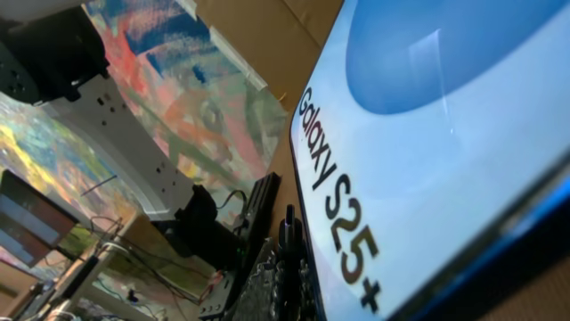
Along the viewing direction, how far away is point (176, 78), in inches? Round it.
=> 38 inches
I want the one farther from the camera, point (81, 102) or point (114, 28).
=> point (114, 28)
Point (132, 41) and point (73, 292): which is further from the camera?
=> point (73, 292)
